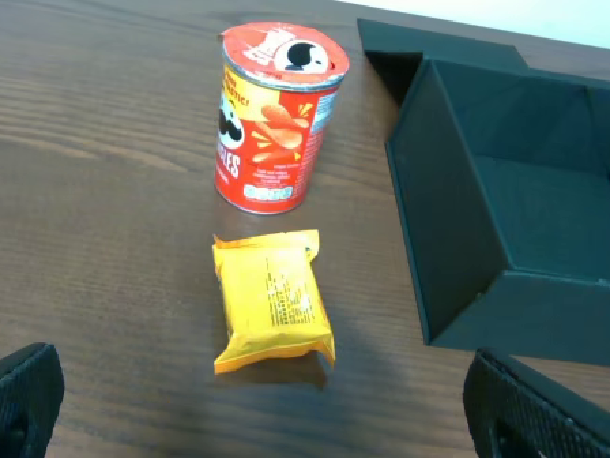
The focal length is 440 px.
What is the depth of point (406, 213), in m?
0.31
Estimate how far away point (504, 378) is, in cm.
8.1
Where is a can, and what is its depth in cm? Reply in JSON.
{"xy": [286, 62], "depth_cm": 24.0}
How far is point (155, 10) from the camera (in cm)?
47.6
